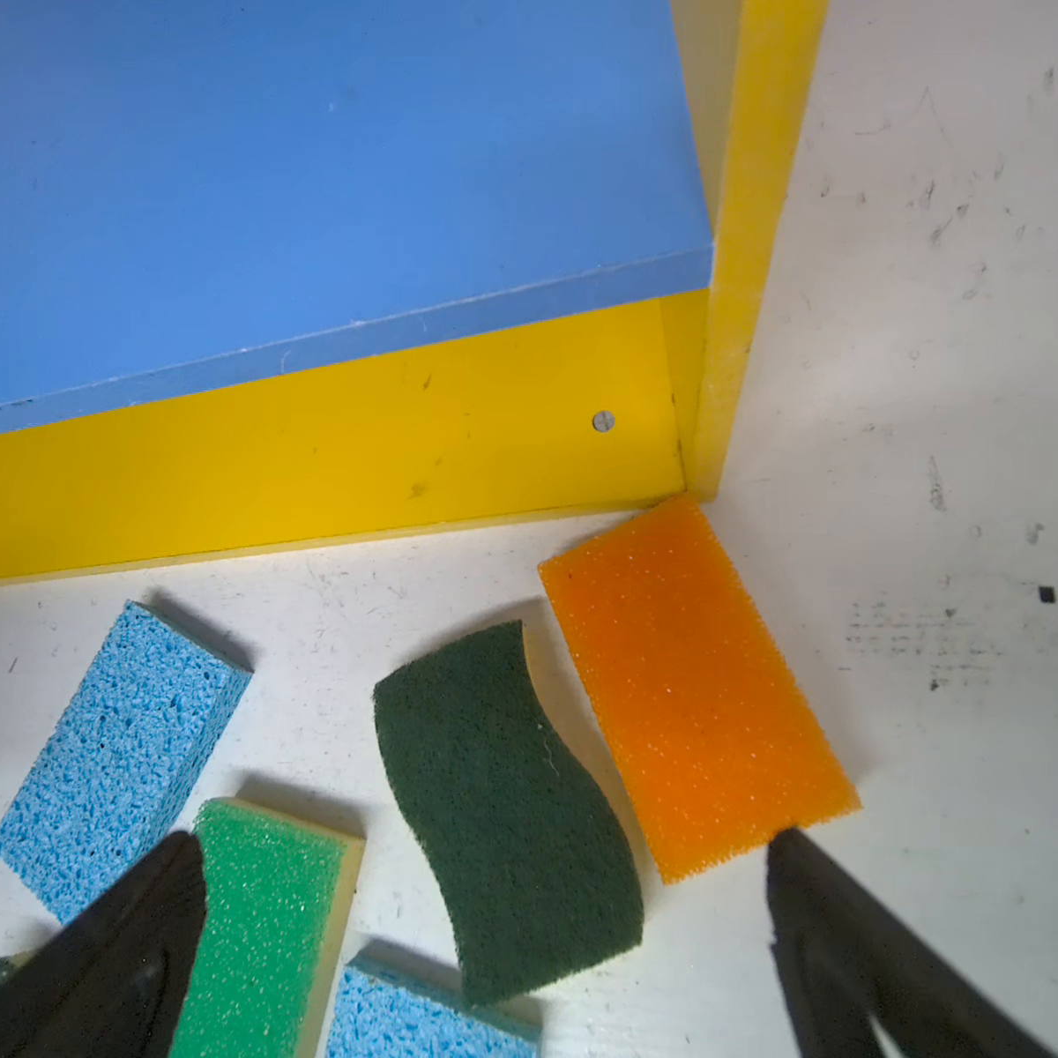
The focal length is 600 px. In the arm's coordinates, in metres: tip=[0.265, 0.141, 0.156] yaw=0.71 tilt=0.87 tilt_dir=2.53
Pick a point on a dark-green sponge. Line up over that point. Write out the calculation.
Dark-green sponge: at (502, 806)
Where the gripper would land: (580, 806)
Gap right in the picture ≈ -0.028 m
Gap up in the picture ≈ 0.000 m
Picture right, in the arm's axes = (cos(yaw), sin(yaw)) = (cos(0.71), sin(0.71)) = (0.758, 0.652)
Picture up, in the arm's axes = (-sin(yaw), cos(yaw)) = (-0.652, 0.758)
Move = gap right * picture right + gap up * picture up = -0.028 * (0.758, 0.652) + 0.000 * (-0.652, 0.758) = (-0.021, -0.018) m
New position = tip + move = (0.265, 0.141) + (-0.021, -0.018) = (0.244, 0.123) m
Distance to move = sqrt((-0.021)^2 + (-0.018)^2) = 0.028 m
Lined up before moving (within 0.02 m)? 0.028 >= 0.02, so no
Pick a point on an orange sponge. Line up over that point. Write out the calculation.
Orange sponge: at (709, 725)
Where the gripper would land: (580, 806)
Gap right in the picture ≈ 0.046 m
Gap up in the picture ≈ 0.024 m
Picture right, in the arm's axes = (cos(yaw), sin(yaw)) = (cos(0.71), sin(0.71)) = (0.758, 0.652)
Picture up, in the arm's axes = (-sin(yaw), cos(yaw)) = (-0.652, 0.758)
Move = gap right * picture right + gap up * picture up = 0.046 * (0.758, 0.652) + 0.024 * (-0.652, 0.758) = (0.019, 0.048) m
New position = tip + move = (0.265, 0.141) + (0.019, 0.048) = (0.284, 0.189) m
Distance to move = sqrt(0.019^2 + 0.048^2) = 0.052 m
Lined up before moving (within 0.02 m)? 0.052 >= 0.02, so no
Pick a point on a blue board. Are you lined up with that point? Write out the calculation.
Blue board: at (79, 207)
Where the gripper would land: (580, 806)
Gap right in the picture ≈ -0.132 m
Gap up in the picture ≈ 0.169 m
Picture right, in the arm's axes = (cos(yaw), sin(yaw)) = (cos(0.71), sin(0.71)) = (0.758, 0.652)
Picture up, in the arm's axes = (-sin(yaw), cos(yaw)) = (-0.652, 0.758)
Move = gap right * picture right + gap up * picture up = -0.132 * (0.758, 0.652) + 0.169 * (-0.652, 0.758) = (-0.210, 0.042) m
New position = tip + move = (0.265, 0.141) + (-0.210, 0.042) = (0.055, 0.183) m
Distance to move = sqrt((-0.210)^2 + 0.042^2) = 0.214 m
Lined up (within 0.02 m)? 0.214 >= 0.02, so no
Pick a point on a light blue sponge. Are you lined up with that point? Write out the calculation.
Light blue sponge: at (121, 762)
Where the gripper would land: (580, 806)
Gap right in the picture ≈ -0.210 m
Gap up in the picture ≈ 0.015 m
Picture right, in the arm's axes = (cos(yaw), sin(yaw)) = (cos(0.71), sin(0.71)) = (0.758, 0.652)
Picture up, in the arm's axes = (-sin(yaw), cos(yaw)) = (-0.652, 0.758)
Move = gap right * picture right + gap up * picture up = -0.210 * (0.758, 0.652) + 0.015 * (-0.652, 0.758) = (-0.169, -0.126) m
New position = tip + move = (0.265, 0.141) + (-0.169, -0.126) = (0.096, 0.015) m
Distance to move = sqrt((-0.169)^2 + (-0.126)^2) = 0.211 m
Lined up (within 0.02 m)? 0.211 >= 0.02, so no
